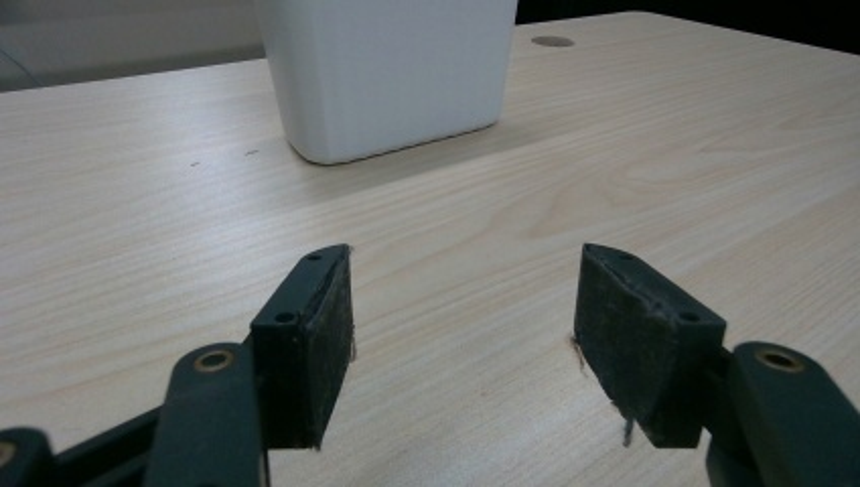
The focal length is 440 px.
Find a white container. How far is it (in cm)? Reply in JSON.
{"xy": [390, 65], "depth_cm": 23.7}
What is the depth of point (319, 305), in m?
0.076
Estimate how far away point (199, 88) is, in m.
0.363
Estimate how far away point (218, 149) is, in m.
0.275
